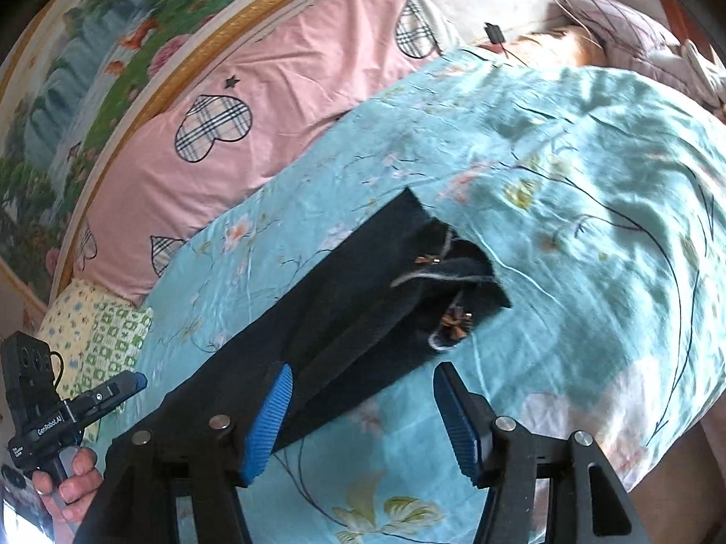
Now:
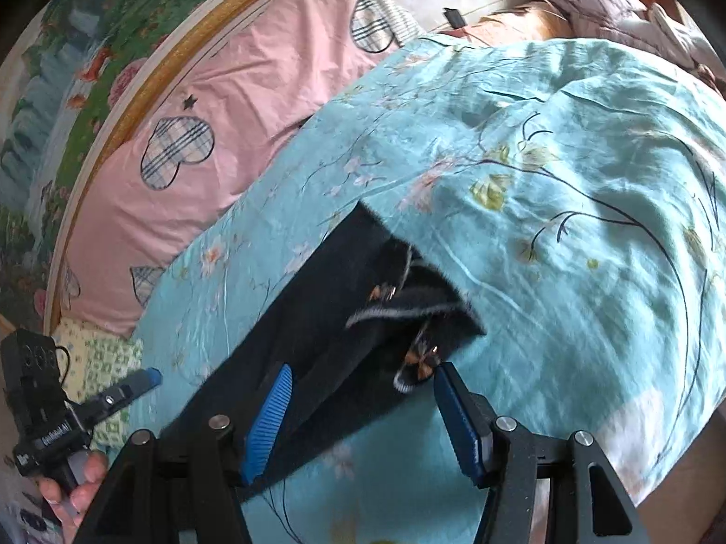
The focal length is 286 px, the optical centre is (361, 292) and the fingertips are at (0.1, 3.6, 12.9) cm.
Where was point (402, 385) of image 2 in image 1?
[437, 344]
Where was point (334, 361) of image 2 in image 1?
[374, 320]
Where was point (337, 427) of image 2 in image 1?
[369, 382]
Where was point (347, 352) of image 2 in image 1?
[388, 310]
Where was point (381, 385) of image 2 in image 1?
[417, 343]
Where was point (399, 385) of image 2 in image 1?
[434, 344]
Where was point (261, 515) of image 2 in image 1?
[273, 475]
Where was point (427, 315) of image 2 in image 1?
[465, 282]
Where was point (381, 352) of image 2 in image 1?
[417, 315]
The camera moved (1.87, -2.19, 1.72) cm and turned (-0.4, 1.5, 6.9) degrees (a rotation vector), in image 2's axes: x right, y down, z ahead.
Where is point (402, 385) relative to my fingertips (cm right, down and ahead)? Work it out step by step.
Match in image 1: (437, 344)
Lens distortion: small
Without the rotation = (437, 344) rotated by (0.4, -1.5, -6.9) degrees = (434, 333)
Disparity in y = 333 - 385 = -52 px
Pixels from centre = 333 - 292 = 41 px
Depth = (focal length * move down - pixels from centre * move ahead) / disparity = (286 * (-2.19) - 41 * 1.72) / (-52) = (-626.34 - 70.52) / (-52) = -696.86 / (-52) = 13.4 cm
Right of the camera ≈ 2.0 cm
Down from the camera ≈ 4.5 cm
Offset = (right, down, depth) - fingertips = (2.0, 4.5, 13.4) - (0.1, 3.6, 12.9) = (1.9, 0.9, 0.5) cm
Between the fingers? yes
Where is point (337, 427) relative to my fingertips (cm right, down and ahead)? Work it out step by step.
Match in image 1: (369, 382)
Lens distortion: too large to triangulate
Depth ≈ 14.1 cm
Right of the camera ≈ -1.3 cm
Down from the camera ≈ 7.2 cm
Offset = (right, down, depth) - fingertips = (-1.3, 7.2, 14.1) - (0.1, 3.6, 12.9) = (-1.4, 3.6, 1.2) cm
Between the fingers? no
